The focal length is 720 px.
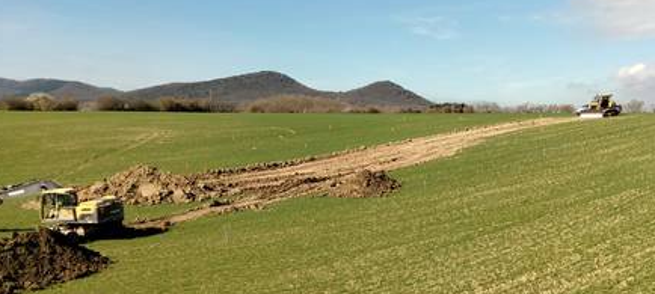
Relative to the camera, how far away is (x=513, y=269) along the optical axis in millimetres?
17920

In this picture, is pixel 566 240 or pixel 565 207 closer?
pixel 566 240

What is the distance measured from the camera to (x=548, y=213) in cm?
2346

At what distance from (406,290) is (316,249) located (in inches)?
232

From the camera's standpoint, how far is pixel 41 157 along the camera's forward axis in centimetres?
5572

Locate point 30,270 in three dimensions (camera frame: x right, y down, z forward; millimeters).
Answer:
(-8976, 3749, 21807)

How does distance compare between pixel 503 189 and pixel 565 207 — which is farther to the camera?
pixel 503 189

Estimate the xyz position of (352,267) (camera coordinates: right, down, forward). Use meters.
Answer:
(0.70, 3.37, 20.00)

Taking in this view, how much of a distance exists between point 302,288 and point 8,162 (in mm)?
42620

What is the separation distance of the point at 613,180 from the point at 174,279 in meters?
16.8

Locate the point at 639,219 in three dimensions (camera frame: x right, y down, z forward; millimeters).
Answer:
(8966, 2085, 20514)

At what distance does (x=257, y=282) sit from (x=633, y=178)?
15348 mm

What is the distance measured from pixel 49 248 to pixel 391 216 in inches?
472

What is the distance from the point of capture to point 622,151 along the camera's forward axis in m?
34.3

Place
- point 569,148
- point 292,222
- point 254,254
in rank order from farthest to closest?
point 569,148 > point 292,222 > point 254,254

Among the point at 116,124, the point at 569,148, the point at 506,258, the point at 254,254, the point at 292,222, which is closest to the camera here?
the point at 506,258

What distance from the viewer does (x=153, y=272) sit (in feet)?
71.9

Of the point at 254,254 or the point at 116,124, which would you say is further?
the point at 116,124

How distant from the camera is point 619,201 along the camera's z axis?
2320 centimetres

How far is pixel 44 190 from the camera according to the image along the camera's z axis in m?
29.0

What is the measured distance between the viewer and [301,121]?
7932 cm

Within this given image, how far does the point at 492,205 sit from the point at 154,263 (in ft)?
39.7

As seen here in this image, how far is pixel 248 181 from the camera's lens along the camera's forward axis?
3955cm
